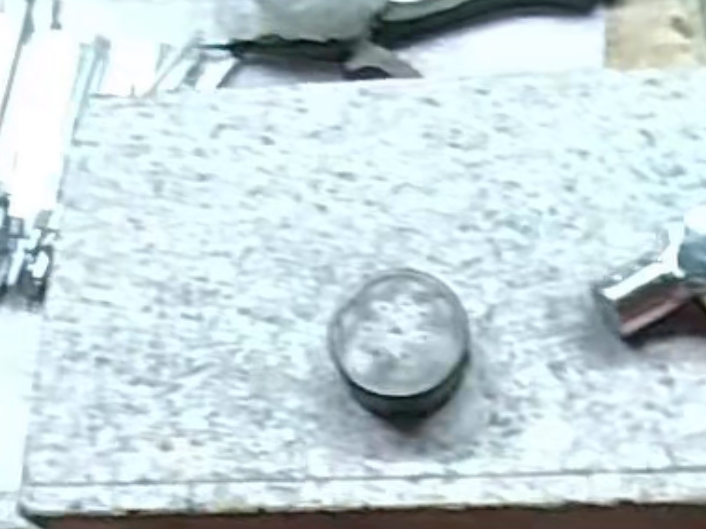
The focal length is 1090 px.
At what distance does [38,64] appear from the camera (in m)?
0.443

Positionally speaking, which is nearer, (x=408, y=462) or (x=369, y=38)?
(x=408, y=462)

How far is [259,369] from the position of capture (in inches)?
12.74

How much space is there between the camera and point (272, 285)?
1.096ft

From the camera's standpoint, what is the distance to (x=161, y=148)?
1.174 ft

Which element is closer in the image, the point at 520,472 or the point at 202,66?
the point at 520,472

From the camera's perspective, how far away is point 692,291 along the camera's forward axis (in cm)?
30.3

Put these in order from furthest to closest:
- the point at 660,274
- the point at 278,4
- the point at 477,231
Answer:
the point at 278,4, the point at 477,231, the point at 660,274

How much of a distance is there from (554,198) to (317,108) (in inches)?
3.26

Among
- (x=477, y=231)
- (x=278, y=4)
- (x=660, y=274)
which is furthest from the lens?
(x=278, y=4)

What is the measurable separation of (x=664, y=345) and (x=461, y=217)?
7.2 cm

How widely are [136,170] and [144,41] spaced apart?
12.5cm

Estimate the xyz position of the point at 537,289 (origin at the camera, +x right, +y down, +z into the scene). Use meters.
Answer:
(0.055, 0.008, 0.324)

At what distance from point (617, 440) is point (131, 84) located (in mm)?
254

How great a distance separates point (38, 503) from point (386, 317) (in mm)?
113

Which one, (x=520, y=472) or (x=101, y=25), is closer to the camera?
(x=520, y=472)

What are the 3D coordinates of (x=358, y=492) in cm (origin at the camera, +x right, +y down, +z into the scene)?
(0.2, 6.4, 30.6)

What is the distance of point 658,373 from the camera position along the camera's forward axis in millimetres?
310

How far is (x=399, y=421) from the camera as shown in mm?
312

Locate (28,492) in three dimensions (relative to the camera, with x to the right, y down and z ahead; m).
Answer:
(-0.092, 0.065, 0.316)

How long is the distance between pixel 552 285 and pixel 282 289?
8.1 centimetres

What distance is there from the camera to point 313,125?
355 mm

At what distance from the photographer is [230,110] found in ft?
1.185
